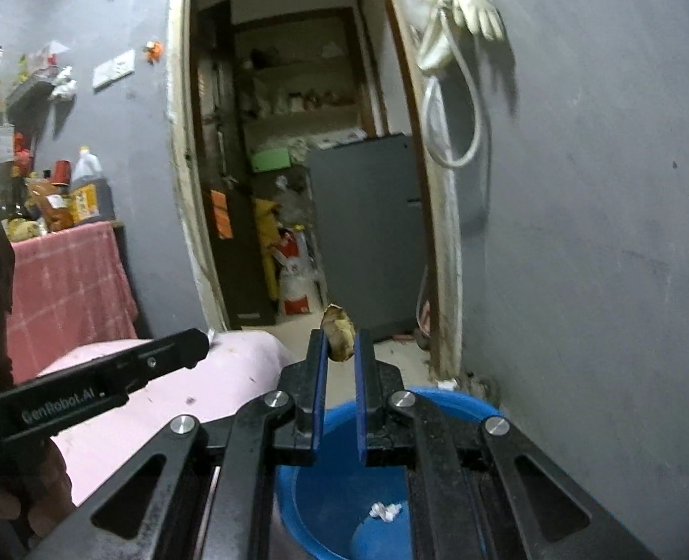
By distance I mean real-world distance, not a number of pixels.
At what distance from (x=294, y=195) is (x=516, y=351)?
142.0 centimetres

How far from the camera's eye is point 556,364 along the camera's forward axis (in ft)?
1.795

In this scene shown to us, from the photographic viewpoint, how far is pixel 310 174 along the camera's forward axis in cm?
107.0

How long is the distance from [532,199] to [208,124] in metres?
1.547

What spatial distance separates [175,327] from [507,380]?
101.0 cm

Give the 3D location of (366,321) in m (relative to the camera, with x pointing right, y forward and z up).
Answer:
(0.092, 1.284, -0.177)

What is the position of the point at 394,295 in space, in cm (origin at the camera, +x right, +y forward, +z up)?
(20.9, 125.6, -6.7)

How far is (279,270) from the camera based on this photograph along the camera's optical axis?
68.26 inches

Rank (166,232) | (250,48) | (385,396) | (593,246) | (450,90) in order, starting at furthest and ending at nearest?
1. (250,48)
2. (166,232)
3. (450,90)
4. (593,246)
5. (385,396)

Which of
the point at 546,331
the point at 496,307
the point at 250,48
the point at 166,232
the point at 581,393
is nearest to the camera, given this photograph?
the point at 581,393

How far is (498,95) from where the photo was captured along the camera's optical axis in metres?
0.563

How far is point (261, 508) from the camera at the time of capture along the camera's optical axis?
4.5cm

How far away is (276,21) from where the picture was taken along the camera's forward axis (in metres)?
1.531

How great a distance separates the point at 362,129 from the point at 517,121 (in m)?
1.488

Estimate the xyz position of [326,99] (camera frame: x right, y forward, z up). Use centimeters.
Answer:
(-11.8, 179.2, 121.8)

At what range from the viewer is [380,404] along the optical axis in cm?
7.7

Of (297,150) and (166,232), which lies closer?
(166,232)

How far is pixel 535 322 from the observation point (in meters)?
0.623

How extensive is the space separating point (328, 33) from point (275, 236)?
4.989 feet

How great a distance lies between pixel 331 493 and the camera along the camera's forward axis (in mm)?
359

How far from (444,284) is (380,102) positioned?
136.0 cm

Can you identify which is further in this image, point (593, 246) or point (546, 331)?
point (546, 331)

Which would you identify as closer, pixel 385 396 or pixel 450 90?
pixel 385 396
